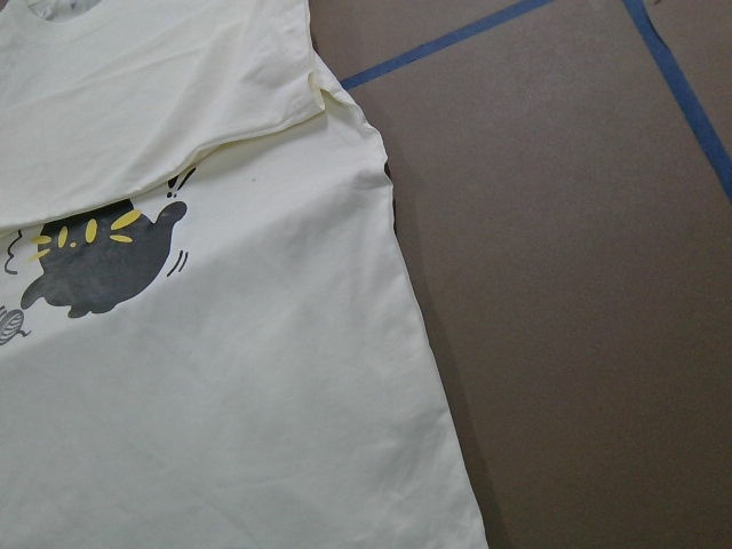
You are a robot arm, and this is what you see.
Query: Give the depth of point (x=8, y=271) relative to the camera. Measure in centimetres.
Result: around 43.9 cm
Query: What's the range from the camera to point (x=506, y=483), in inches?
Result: around 10.7 in
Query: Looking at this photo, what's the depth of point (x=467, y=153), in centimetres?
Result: around 33.3 cm
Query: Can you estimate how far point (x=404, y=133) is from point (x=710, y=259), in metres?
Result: around 0.193 m
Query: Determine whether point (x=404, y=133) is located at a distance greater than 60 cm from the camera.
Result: no
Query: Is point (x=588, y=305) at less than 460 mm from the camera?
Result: yes
